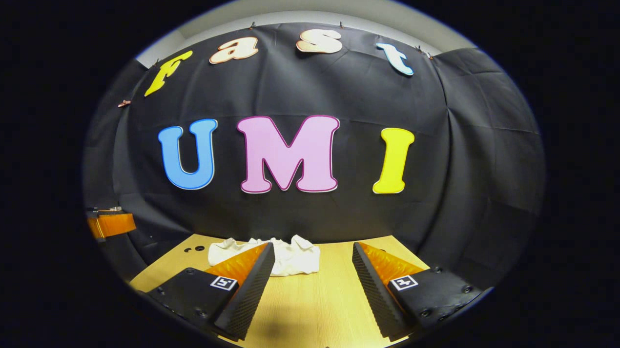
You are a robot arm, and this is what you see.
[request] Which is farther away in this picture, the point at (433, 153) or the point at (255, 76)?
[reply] The point at (433, 153)
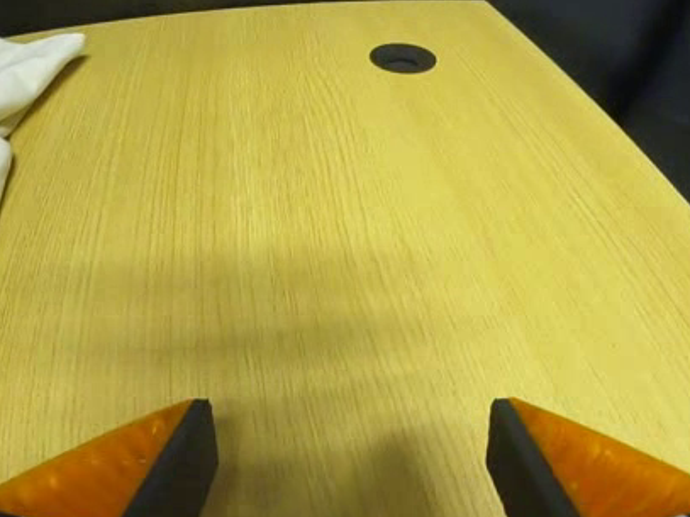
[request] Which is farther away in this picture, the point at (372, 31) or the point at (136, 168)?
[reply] The point at (372, 31)
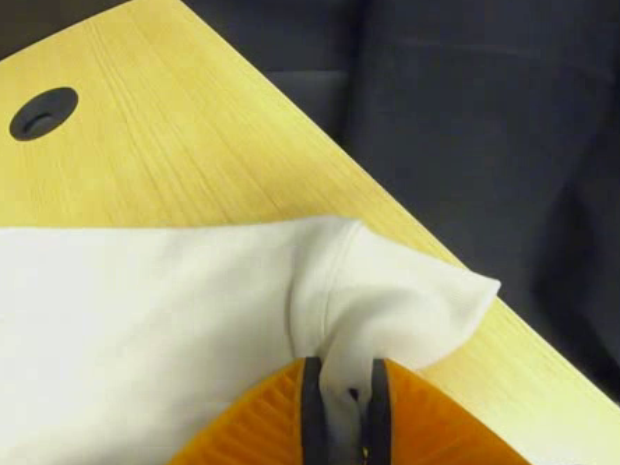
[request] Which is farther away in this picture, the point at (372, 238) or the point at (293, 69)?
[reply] The point at (293, 69)
